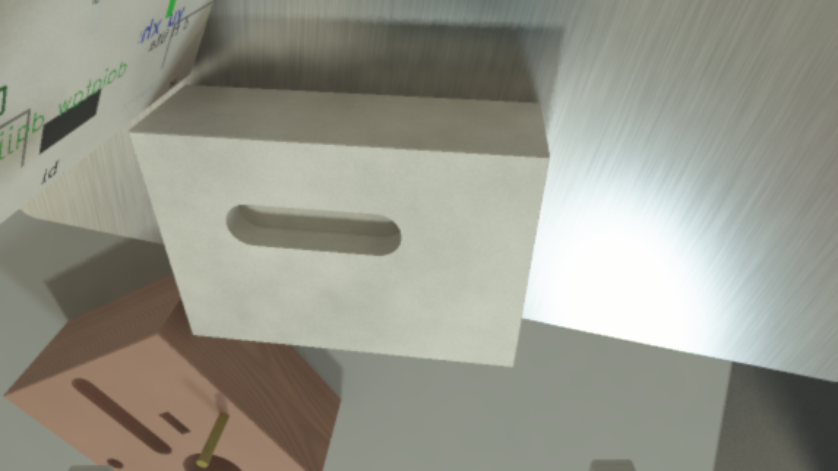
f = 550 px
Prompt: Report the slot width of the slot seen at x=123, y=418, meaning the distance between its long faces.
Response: 0.5 in

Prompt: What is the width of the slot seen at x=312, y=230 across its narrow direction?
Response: 0.8 in

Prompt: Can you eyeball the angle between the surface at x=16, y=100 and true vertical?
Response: 0°

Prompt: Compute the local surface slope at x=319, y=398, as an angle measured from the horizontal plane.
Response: 90°

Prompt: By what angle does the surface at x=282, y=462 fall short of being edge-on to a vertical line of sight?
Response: 89°

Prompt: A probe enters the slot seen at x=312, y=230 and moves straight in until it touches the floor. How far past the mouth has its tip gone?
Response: 0.5 in

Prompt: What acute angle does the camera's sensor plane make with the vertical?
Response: 53°

